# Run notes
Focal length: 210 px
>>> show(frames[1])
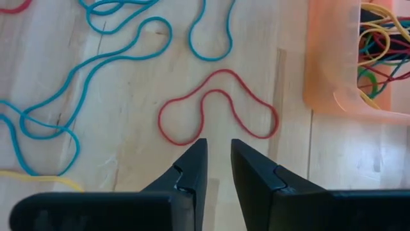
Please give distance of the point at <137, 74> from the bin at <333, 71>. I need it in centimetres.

16.5 centimeters

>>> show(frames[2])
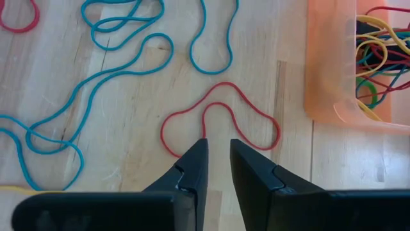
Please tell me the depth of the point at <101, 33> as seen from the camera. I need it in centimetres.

Roughly 18.9 centimeters.

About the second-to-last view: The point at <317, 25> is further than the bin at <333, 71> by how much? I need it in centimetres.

The point at <317, 25> is 3.9 centimeters farther back.

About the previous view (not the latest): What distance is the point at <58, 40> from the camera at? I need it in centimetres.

Depth: 17.4 centimeters.

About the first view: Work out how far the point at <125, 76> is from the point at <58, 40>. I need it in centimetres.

Around 6.2 centimeters.

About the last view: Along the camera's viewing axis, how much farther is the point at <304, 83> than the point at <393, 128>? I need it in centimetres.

Just about 6.6 centimeters.

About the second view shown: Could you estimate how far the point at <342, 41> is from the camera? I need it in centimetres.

About 16.8 centimeters from the camera.

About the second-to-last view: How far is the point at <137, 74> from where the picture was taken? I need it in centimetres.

The camera is 18.4 centimeters from the point at <137, 74>.

